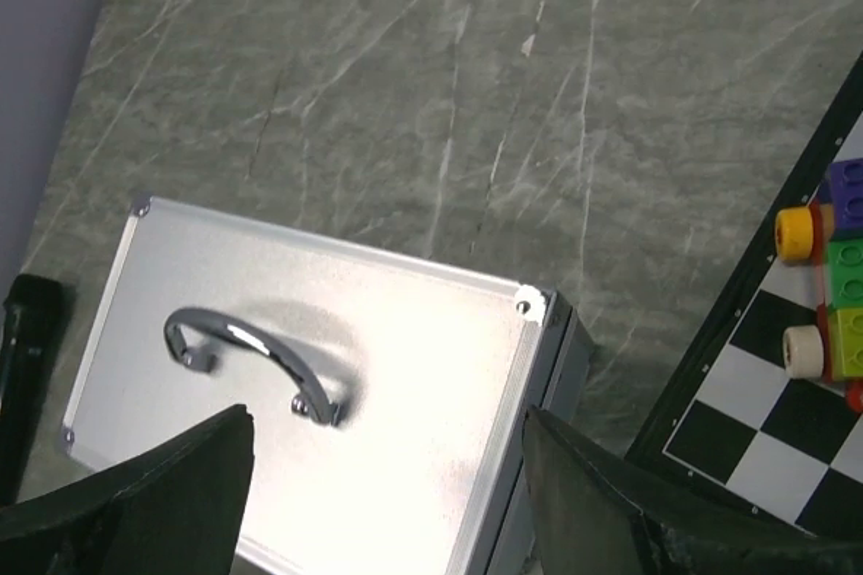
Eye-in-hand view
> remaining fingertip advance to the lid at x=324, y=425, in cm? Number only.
5.7
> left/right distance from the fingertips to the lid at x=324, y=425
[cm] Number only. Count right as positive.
-3.2
